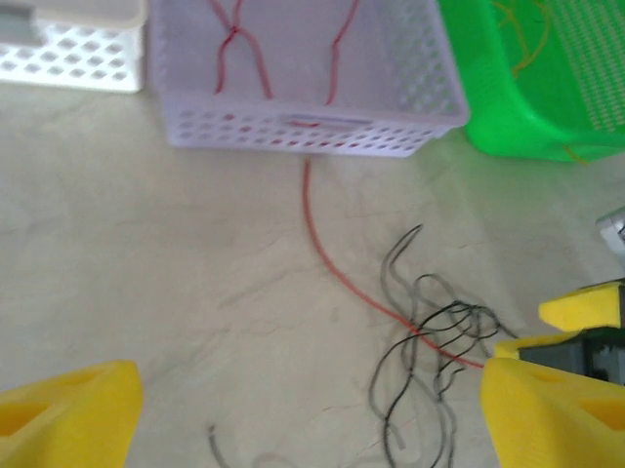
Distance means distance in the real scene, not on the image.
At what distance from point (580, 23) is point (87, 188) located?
634 mm

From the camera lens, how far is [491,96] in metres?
0.365

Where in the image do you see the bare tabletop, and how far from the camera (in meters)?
(146, 272), 0.284 meters

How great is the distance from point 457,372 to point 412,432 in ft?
0.223

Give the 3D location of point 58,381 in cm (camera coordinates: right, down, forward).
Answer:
(-5.1, 3.0, 7.8)

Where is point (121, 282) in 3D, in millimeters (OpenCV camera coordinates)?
(-134, 34, 276)

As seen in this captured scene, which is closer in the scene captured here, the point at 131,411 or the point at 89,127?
the point at 131,411

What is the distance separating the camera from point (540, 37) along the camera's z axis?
544 mm

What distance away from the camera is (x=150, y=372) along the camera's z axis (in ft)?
0.866

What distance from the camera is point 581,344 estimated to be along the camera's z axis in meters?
0.212

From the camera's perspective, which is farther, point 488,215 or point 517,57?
point 517,57

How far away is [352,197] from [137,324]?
0.693 feet

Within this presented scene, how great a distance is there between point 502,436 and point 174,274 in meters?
0.250

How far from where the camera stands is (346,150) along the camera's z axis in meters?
0.363

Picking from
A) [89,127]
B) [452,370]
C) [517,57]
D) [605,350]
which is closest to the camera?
[605,350]

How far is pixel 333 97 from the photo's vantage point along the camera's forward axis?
1.284 ft

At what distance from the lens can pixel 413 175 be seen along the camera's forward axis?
1.293ft

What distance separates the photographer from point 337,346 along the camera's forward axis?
311mm
